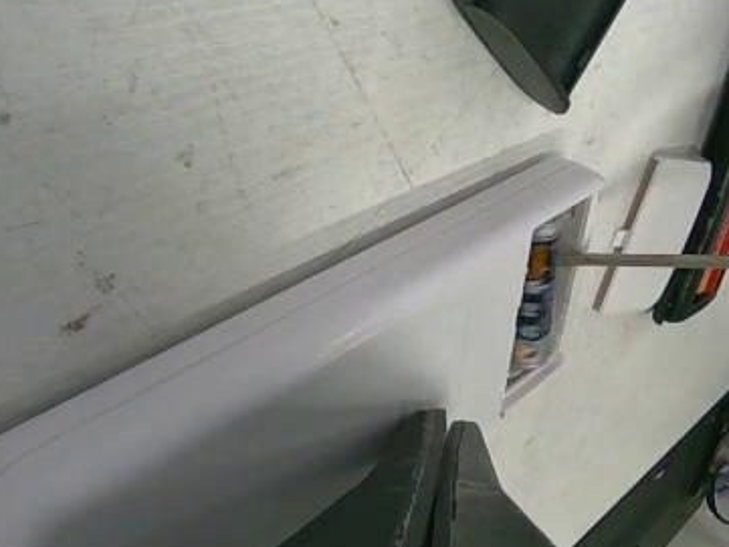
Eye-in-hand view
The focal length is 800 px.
nearer item, the point at (604,116) vs the point at (19,21): the point at (19,21)
depth reading for the point at (606,85): 177mm
point-to-point distance the point at (19,21)–the point at (604,116): 131mm
point-to-point distance the point at (606,85)–the point at (217,390): 117mm
the point at (217,390) depth: 106mm
distance camera to the point at (372,95): 127mm
the point at (307,291) camera depth: 125mm
distance from camera to the point at (59,505): 93mm
